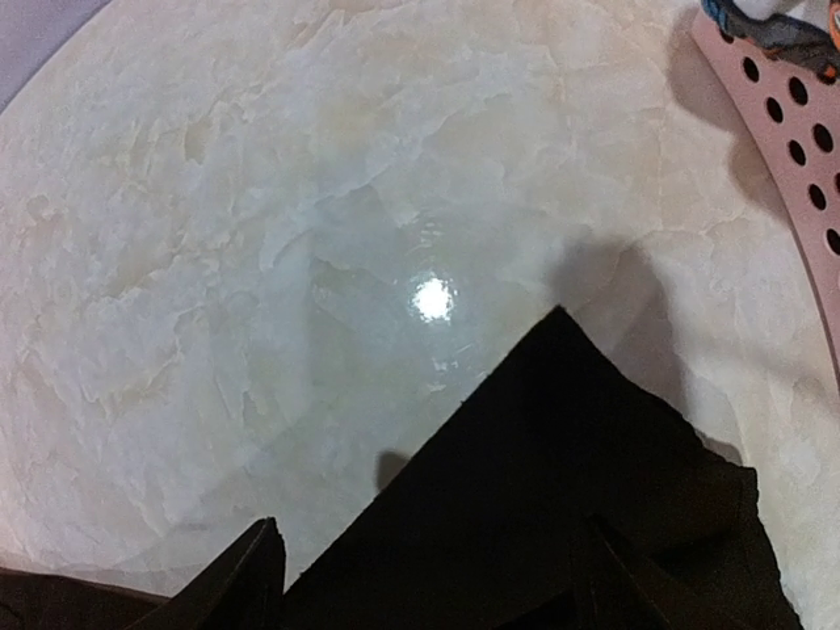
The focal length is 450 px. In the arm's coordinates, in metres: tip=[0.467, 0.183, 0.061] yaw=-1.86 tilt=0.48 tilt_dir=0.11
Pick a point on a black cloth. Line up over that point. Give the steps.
Black cloth: pixel (567, 504)
Spot straight below the gripper: (455, 477)
Offset right in the image ≈ 0.037 m
Offset up in the image ≈ -0.009 m
Image right, in the arm's axes = (cos(yaw), sin(yaw)) = (cos(-1.86), sin(-1.86)) = (-0.285, -0.958)
Image up, in the arm's axes = (-sin(yaw), cos(yaw)) = (0.958, -0.285)
Move = offset right * image right + offset up * image up = 0.037 * (-0.285, -0.958) + (-0.009) * (0.958, -0.285) = (-0.019, -0.033) m
Target = tip + move = (0.467, 0.183) + (-0.019, -0.033) = (0.448, 0.150) m
Length of the move = sqrt((-0.019)^2 + (-0.033)^2) = 0.038 m
Already lined up (within 0.02 m)? 0.038 >= 0.02, so no
